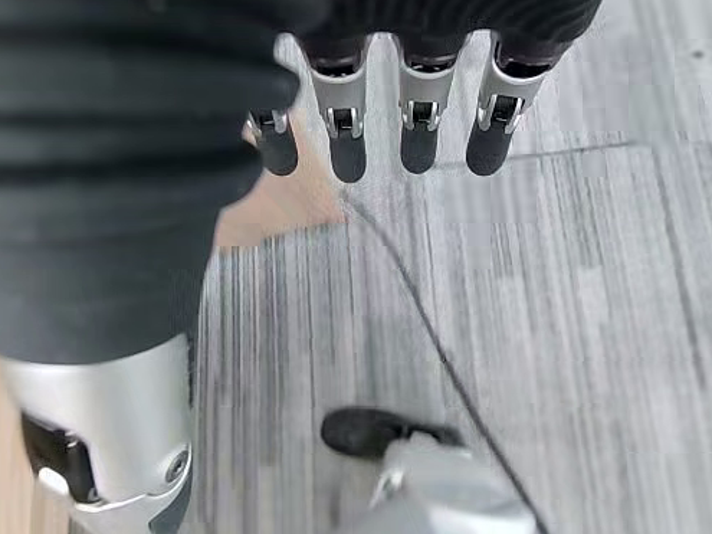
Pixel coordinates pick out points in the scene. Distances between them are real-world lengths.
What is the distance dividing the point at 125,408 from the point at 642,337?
0.68 meters

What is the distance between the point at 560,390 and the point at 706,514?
0.21 m

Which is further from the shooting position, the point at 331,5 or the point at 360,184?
the point at 360,184

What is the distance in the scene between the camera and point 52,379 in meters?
0.06

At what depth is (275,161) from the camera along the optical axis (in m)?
0.16

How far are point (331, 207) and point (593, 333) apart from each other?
1.256ft

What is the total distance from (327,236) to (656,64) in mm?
547

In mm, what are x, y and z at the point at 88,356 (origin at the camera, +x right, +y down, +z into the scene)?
(-35, 12, 58)

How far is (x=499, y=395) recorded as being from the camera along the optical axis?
24.03 inches

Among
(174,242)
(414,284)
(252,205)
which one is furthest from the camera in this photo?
(414,284)

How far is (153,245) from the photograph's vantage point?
0.05m

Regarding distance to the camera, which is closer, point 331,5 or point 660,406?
point 331,5

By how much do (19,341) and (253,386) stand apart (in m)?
0.62

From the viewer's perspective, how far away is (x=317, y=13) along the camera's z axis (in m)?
0.06

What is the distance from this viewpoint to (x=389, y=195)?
27.17 inches

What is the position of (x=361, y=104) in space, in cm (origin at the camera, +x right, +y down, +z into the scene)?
(0.2, -5.4, 15.2)

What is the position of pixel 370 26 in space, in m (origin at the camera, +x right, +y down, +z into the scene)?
(0.002, -0.041, 0.079)

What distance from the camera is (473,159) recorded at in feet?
0.58

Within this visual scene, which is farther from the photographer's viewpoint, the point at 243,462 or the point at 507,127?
the point at 243,462

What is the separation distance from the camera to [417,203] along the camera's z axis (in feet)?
2.24

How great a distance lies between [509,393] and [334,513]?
0.908 feet

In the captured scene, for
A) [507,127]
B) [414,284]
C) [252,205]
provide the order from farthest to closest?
[414,284] > [252,205] > [507,127]

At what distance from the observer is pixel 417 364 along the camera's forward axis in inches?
24.71
